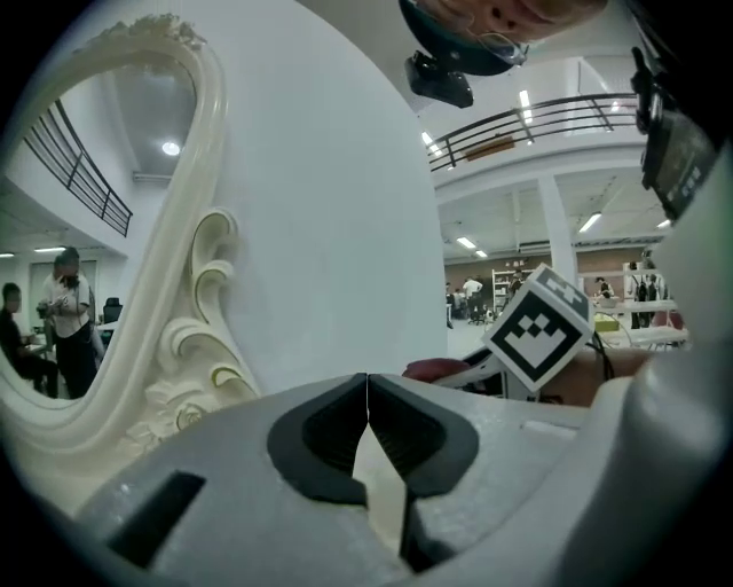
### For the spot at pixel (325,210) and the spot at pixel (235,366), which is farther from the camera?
Farther: the spot at pixel (325,210)

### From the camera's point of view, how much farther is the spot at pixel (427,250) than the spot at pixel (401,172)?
9.3 cm more distance.

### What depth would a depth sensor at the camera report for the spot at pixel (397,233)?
That's 46.4 cm.

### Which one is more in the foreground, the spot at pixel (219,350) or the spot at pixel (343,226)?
The spot at pixel (219,350) is nearer.

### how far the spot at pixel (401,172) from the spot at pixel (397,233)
It comes to 24.0 cm.

